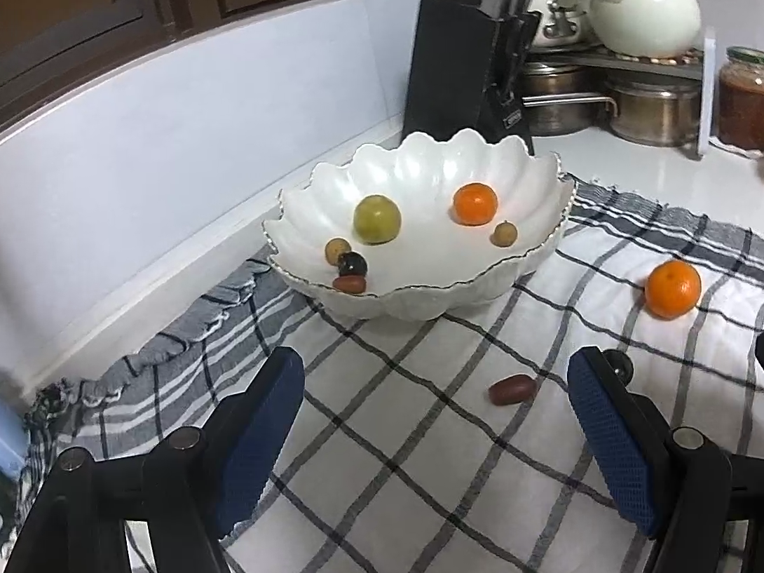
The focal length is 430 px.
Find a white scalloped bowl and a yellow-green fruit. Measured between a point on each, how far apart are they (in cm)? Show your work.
White scalloped bowl: pixel (438, 266), depth ~ 39.4 cm
Yellow-green fruit: pixel (376, 216), depth ~ 41.4 cm
Gap in the image plane ~ 7.6 cm
Depth gap = 41.4 - 39.4 = 2.0 cm
Total distance = sqrt(gap in the image plane**2 + depth gap**2) = sqrt(7.6**2 + 2.0**2) = 7.9 cm
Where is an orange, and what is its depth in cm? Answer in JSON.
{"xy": [676, 282], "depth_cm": 28.6}
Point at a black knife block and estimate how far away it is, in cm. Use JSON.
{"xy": [469, 58], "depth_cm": 44.6}
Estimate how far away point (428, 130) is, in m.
0.537
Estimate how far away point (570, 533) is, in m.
0.186
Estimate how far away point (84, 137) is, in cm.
28.2
